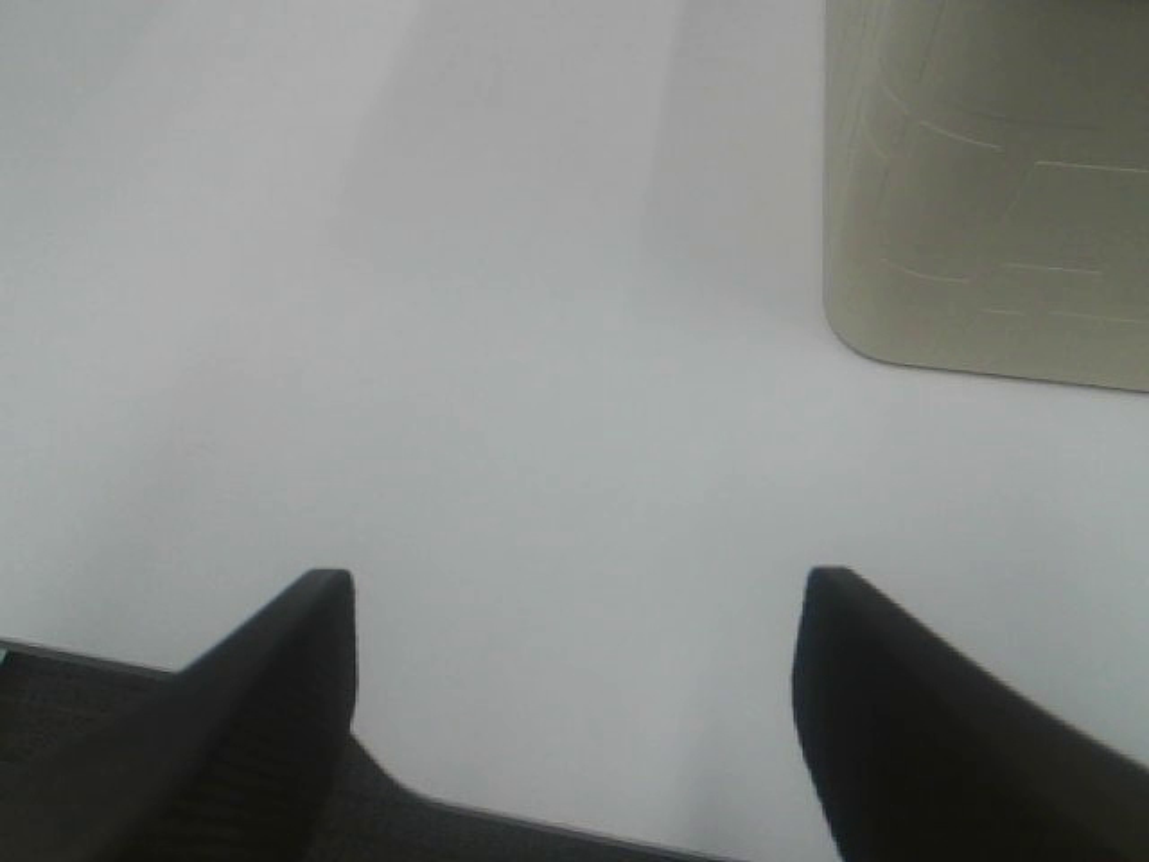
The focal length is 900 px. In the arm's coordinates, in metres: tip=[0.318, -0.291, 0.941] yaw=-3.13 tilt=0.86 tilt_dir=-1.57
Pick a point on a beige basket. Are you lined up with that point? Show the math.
Beige basket: pixel (986, 180)
Where the gripper would land if it went straight down: (556, 788)
Offset right in the picture ≈ 0.141 m
Offset up in the picture ≈ 0.176 m
Picture right, in the arm's axes = (cos(yaw), sin(yaw)) = (cos(-3.13), sin(-3.13)) = (-1.000, -0.012)
Picture up, in the arm's axes = (-sin(yaw), cos(yaw)) = (0.012, -1.000)
Move = offset right × picture right + offset up × picture up = 0.141 × (-1.000, -0.012) + 0.176 × (0.012, -1.000) = (-0.139, -0.178) m
Target = tip + move = (0.318, -0.291) + (-0.139, -0.178) = (0.179, -0.469) m
Distance to move = √((-0.139)² + (-0.178)²) = 0.226 m
Lined up (within 0.02 m)? 0.226 ≥ 0.02, so no
